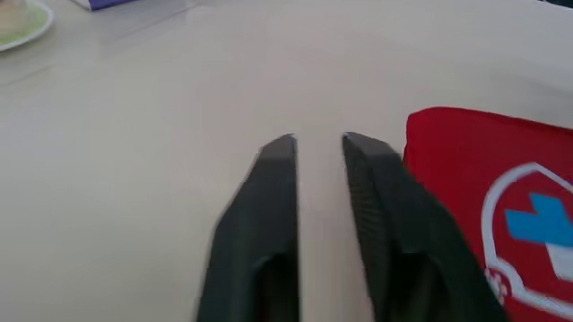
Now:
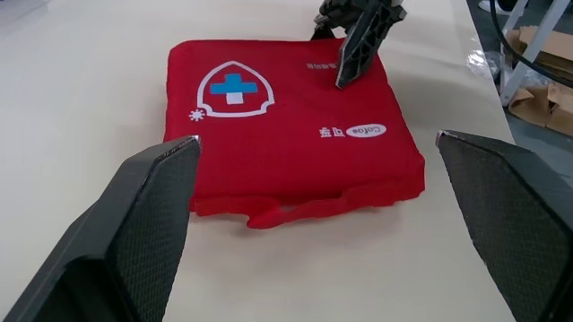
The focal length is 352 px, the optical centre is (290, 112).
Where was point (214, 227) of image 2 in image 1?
out of view
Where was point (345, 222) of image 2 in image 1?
out of view
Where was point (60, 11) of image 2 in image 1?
[206, 20]
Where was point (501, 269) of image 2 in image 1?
on the gripper
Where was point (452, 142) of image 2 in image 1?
on the gripper
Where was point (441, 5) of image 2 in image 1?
out of view
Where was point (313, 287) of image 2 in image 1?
out of view
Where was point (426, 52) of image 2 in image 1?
out of view
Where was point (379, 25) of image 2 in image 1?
out of view
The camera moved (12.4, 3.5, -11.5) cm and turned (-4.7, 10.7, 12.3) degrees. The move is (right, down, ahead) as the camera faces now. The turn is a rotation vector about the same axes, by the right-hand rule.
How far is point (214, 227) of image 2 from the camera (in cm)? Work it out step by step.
In image 1: out of view, so can't triangulate
Depth by eye ≈ 23.2 cm
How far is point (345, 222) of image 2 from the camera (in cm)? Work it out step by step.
In image 1: out of view, so can't triangulate
Depth by eye ≈ 24.3 cm
